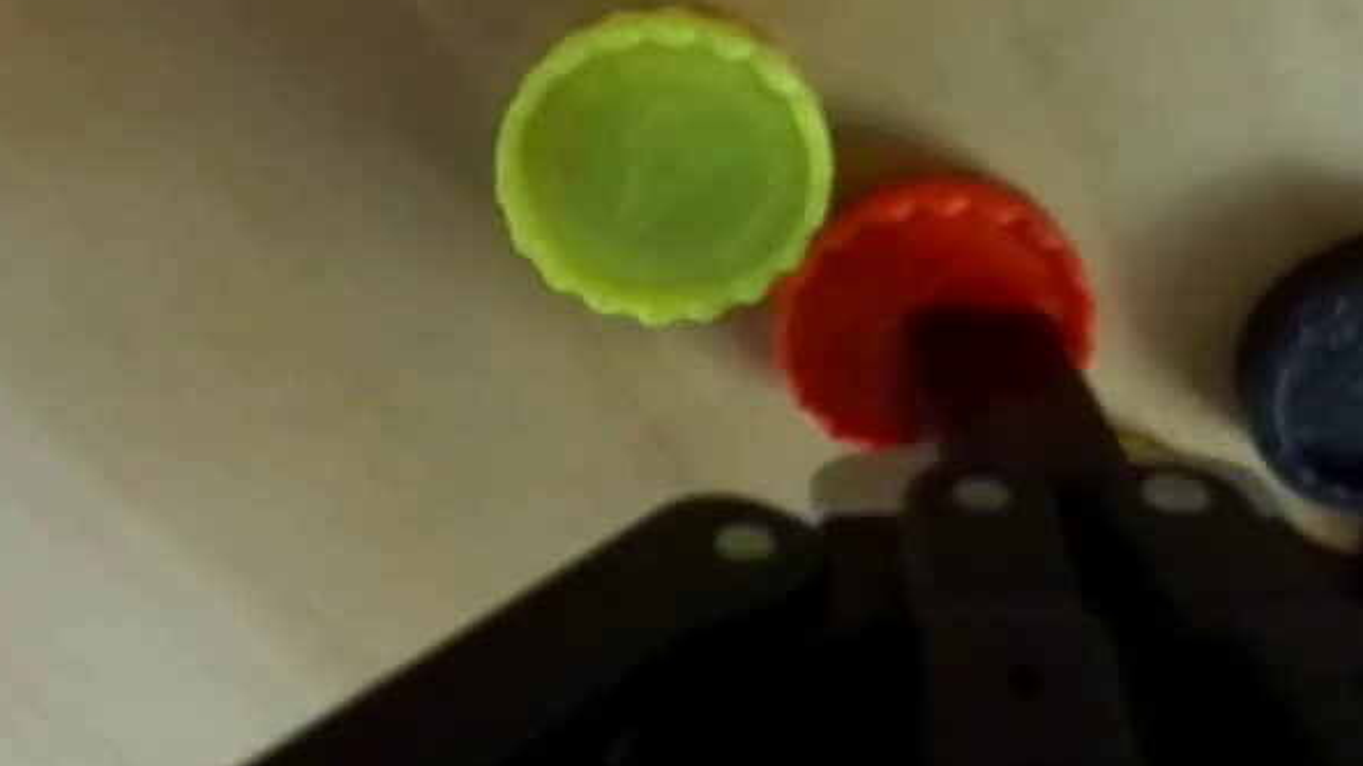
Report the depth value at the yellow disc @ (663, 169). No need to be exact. The depth is 16 cm.
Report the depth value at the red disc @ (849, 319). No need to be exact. The depth is 17 cm.
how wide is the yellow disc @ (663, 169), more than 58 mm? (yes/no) No.
